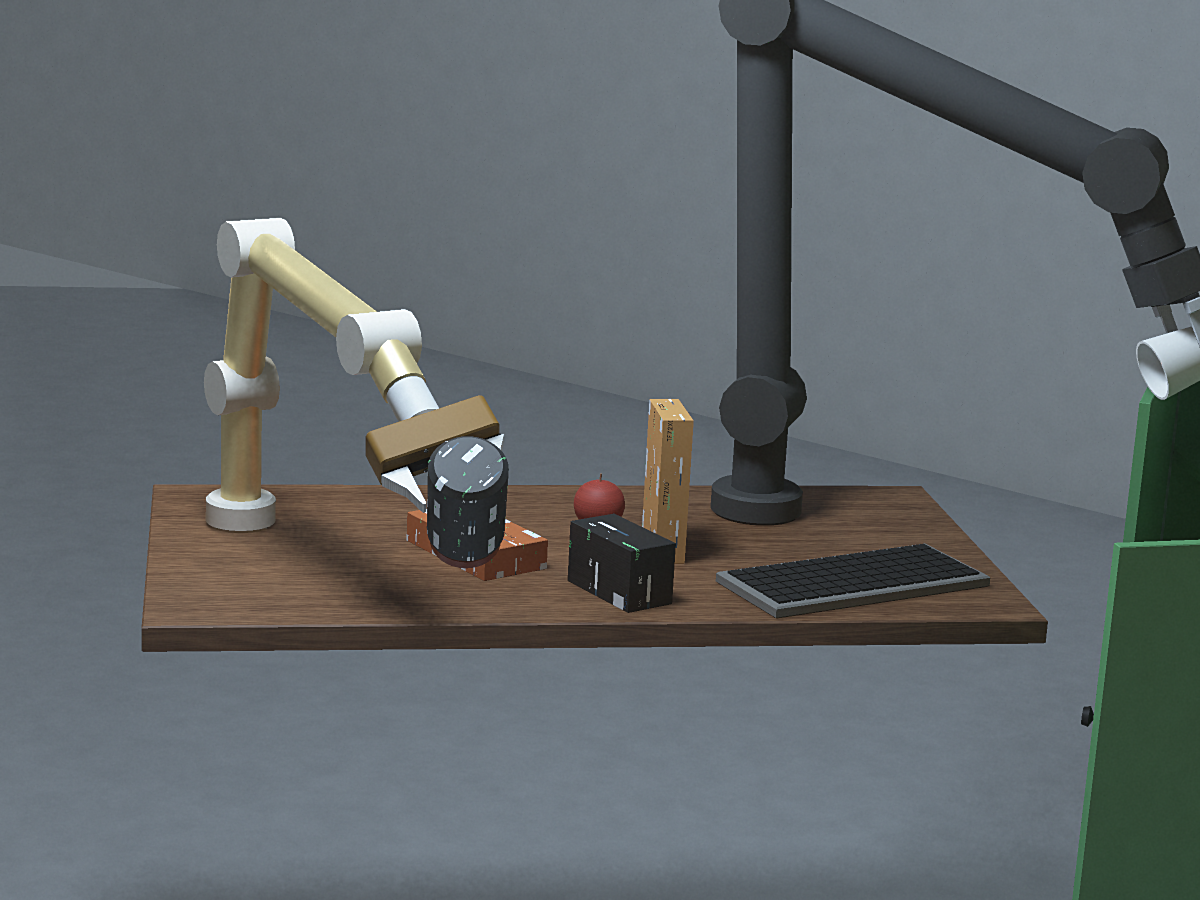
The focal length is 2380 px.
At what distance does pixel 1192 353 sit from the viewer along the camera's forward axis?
2.78 metres

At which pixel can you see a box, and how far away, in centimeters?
[668,472], 280.3 centimeters

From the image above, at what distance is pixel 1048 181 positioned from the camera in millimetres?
5435

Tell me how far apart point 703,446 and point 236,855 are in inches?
98.10

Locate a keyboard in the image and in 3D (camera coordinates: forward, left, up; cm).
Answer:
(851, 580), at (276.2, -29.2, -15.2)

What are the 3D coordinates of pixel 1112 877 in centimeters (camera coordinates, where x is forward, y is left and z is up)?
(253.9, -54.7, -45.7)

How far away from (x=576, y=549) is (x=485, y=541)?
324mm

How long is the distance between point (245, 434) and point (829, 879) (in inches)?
50.93

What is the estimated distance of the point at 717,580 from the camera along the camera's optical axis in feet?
9.11

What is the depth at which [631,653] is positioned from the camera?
4.50m

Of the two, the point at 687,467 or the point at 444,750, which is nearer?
the point at 687,467

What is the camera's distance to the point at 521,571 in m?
2.77

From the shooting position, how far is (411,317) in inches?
100.43

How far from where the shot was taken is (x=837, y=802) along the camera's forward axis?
153.72 inches

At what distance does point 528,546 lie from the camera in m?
2.77

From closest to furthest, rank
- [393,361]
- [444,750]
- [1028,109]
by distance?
[393,361], [1028,109], [444,750]

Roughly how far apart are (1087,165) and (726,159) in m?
3.23

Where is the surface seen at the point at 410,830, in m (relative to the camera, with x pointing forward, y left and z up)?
(3.724, 0.297, -0.596)
